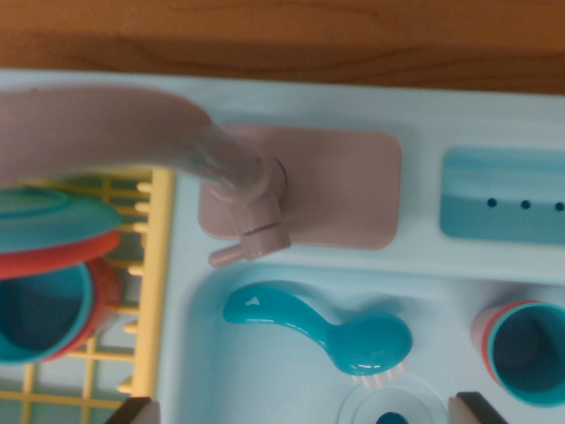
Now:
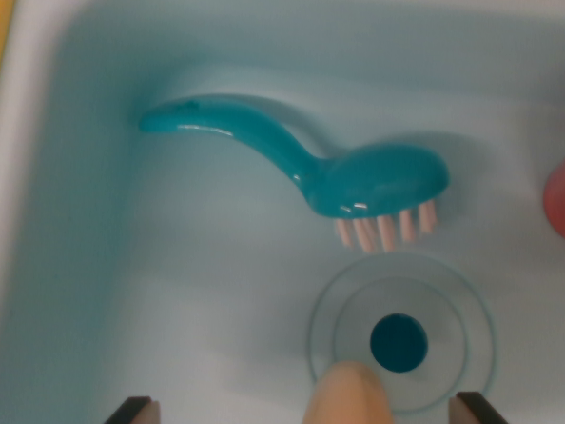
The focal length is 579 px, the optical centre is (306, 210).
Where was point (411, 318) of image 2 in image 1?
[398, 414]
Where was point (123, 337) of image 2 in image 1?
out of view
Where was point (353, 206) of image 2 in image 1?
[358, 365]
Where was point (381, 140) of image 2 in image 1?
[370, 303]
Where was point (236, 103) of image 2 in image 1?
[279, 294]
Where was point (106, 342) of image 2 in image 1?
out of view
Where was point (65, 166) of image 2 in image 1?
[194, 363]
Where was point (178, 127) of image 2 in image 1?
[247, 320]
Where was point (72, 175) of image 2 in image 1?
[196, 366]
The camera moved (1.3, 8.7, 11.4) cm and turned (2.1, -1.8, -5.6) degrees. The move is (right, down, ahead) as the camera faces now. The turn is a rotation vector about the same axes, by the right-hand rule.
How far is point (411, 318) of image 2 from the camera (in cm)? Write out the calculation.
Same point in image 1: (398, 414)
Lens distortion: small
Without the rotation = (398, 414) rotated by (-2.1, 1.8, 5.6) degrees = (396, 448)
Parallax in y = 448 − 318 = 130 px
Pixels from centre = 448 − 210 = 238 px
Depth = (focal length × move down − pixels from centre × move ahead) ÷ parallax = (579 × 8.7 − 238 × 11.4) ÷ 130 = (5037.3 − 2713.2) ÷ 130 = 2324.1 ÷ 130 = 17.9 cm
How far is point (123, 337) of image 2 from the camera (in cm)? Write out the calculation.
Same point in image 1: out of view, so can't triangulate
Estimated depth ≈ 19.0 cm
